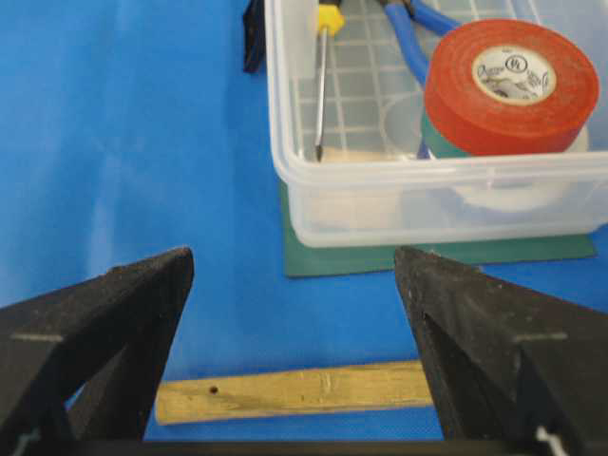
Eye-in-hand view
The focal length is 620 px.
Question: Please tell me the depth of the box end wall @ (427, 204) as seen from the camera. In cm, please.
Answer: Somewhere near 28.8 cm.

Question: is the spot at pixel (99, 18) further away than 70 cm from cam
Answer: No.

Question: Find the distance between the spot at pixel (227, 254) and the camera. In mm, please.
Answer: About 323 mm.

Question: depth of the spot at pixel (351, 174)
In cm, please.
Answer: The depth is 25.3 cm.

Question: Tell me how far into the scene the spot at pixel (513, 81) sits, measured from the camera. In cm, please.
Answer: Somewhere near 28.5 cm.

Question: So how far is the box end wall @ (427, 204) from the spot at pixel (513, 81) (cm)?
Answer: That's roughly 6.9 cm.

